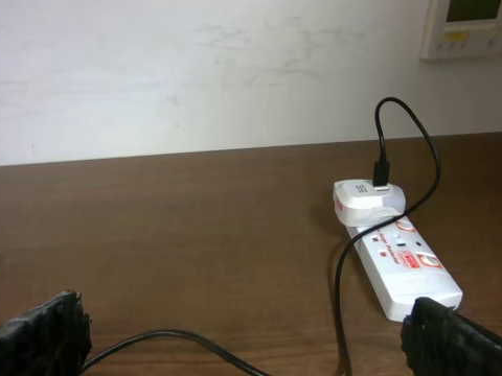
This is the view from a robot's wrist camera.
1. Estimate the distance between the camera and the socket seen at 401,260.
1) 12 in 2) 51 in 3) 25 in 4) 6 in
1)
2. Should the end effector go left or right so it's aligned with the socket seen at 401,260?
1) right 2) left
1)
